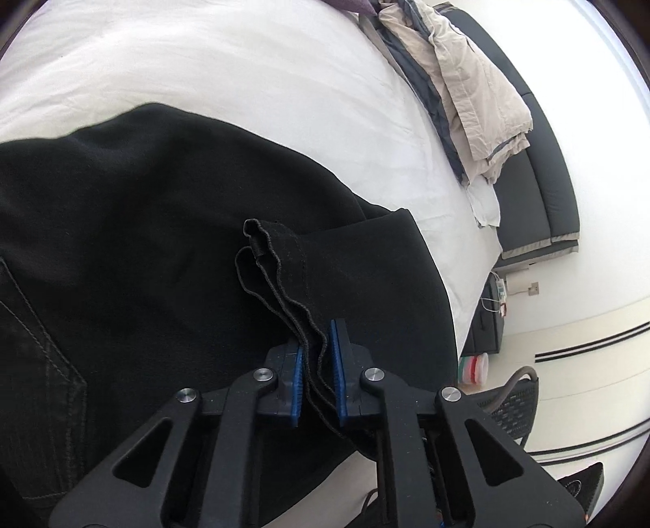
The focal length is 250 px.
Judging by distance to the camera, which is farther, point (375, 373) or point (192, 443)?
point (375, 373)

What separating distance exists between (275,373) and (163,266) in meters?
0.07

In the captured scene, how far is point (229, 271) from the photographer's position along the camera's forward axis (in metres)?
0.13

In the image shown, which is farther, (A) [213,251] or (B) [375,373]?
(A) [213,251]

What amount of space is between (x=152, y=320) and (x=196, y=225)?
0.173 ft

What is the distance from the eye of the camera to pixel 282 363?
0.09 metres

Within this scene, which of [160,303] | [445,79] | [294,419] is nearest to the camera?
[294,419]

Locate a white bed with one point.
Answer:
(244, 73)

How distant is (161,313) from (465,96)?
1010 millimetres

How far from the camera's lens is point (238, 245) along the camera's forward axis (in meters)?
0.13

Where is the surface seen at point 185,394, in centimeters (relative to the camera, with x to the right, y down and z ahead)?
(-4.1, 4.0, 6.2)

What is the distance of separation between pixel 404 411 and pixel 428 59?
3.346 ft

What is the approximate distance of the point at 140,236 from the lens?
98 mm

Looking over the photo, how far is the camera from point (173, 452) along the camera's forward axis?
0.132 feet

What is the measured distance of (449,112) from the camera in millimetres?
710

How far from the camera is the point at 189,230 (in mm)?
115

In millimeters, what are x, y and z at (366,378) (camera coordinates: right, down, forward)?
(15, 36, 74)

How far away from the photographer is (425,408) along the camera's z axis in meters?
0.07
